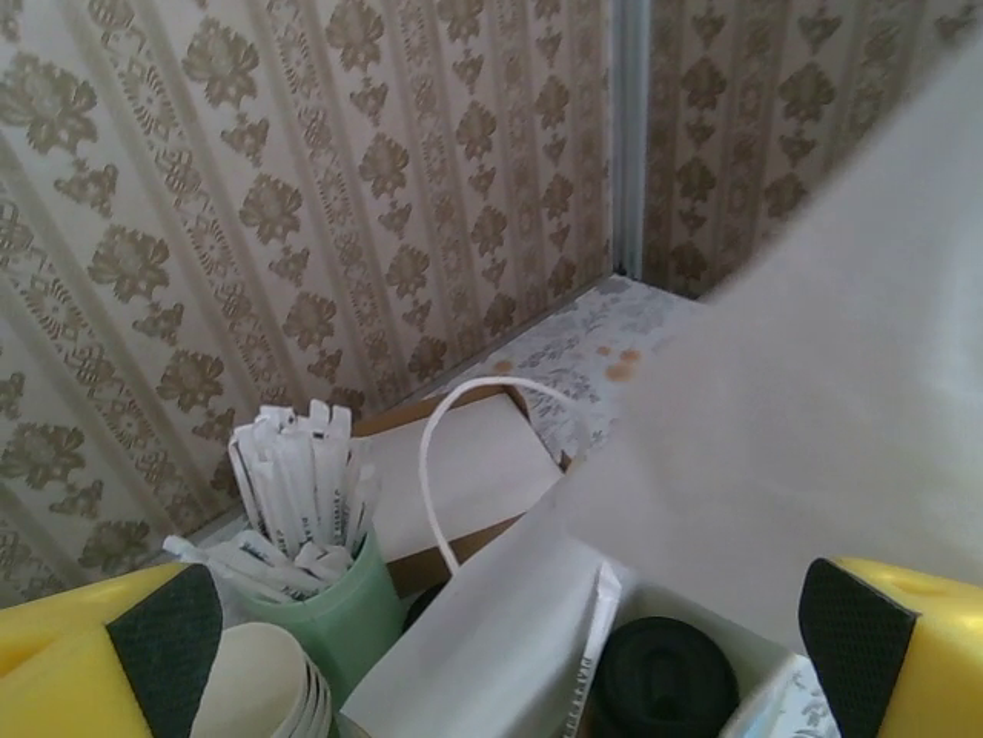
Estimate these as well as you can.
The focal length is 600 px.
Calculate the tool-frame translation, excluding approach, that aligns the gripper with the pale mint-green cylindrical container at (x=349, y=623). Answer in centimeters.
The in-plane displacement from the gripper axis to the pale mint-green cylindrical container at (x=349, y=623) amounts to 11.0 centimeters left and 28.3 centimeters down.
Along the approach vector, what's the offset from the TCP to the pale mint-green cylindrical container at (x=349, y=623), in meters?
The pale mint-green cylindrical container at (x=349, y=623) is 0.240 meters ahead.
